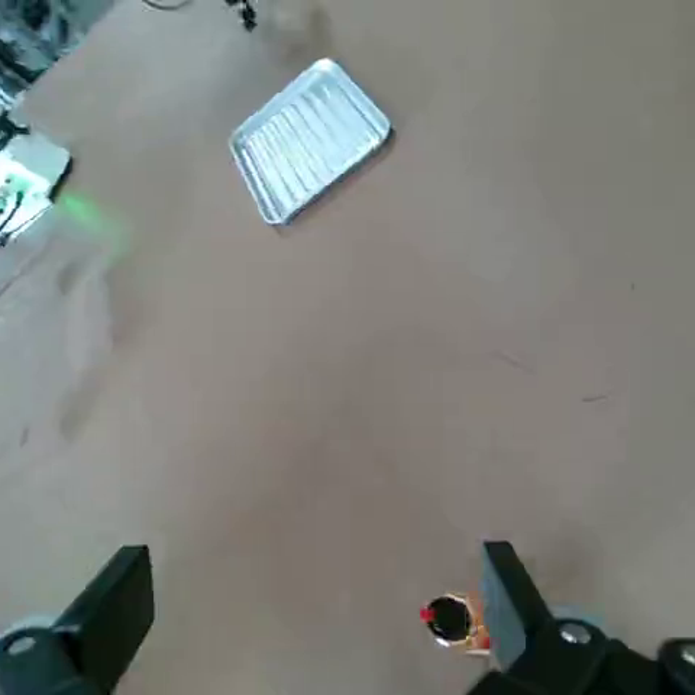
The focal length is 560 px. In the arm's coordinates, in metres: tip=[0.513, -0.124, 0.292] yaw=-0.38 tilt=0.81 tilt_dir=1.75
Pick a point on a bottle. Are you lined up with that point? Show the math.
Bottle: pixel (451, 620)
Spot straight below the gripper: (553, 626)
Gap right in the image: about -0.037 m
Gap up in the image: about -0.002 m
Image right, in the arm's axes = (cos(yaw), sin(yaw)) = (cos(-0.38), sin(-0.38)) = (0.929, -0.371)
Image up, in the arm's axes = (-sin(yaw), cos(yaw)) = (0.371, 0.929)
Move = gap right * image right + gap up * image up = -0.037 * (0.929, -0.371) + (-0.002) * (0.371, 0.929) = (-0.035, 0.012) m
Goal = tip + move = (0.513, -0.124) + (-0.035, 0.012) = (0.478, -0.112) m
Distance to move = sqrt((-0.035)^2 + 0.012^2) = 0.037 m
Lined up (within 0.02 m)? 0.037 >= 0.02, so no
